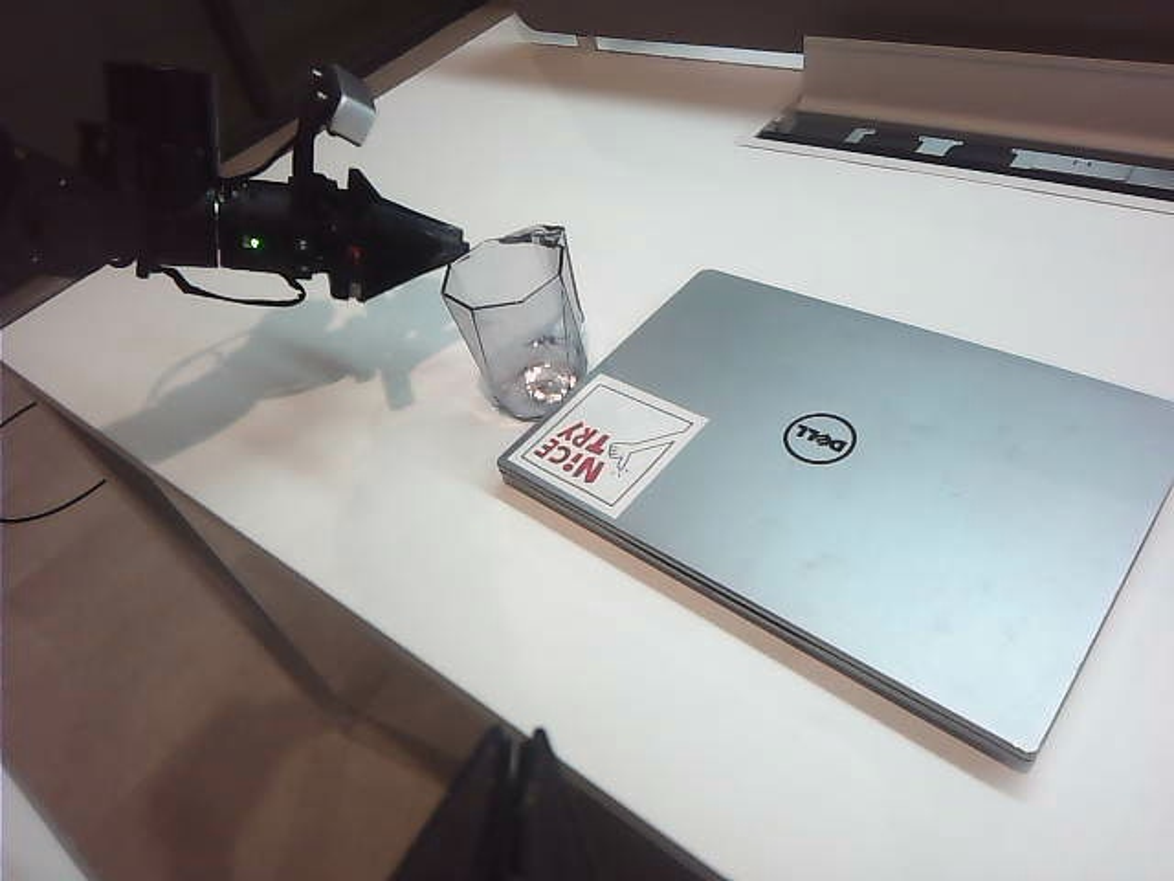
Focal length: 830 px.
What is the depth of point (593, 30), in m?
0.99
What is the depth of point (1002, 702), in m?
0.36
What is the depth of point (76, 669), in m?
1.54
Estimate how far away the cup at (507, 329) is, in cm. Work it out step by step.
True span ≈ 8.1 cm
Endpoints: (462, 339), (583, 313)
Span in the image = √((583 - 462)² + (339 - 313)²) = 124 px
Distance = focal length · true span / span in the image = 830 · 8.1 / 124 = 54.2 cm
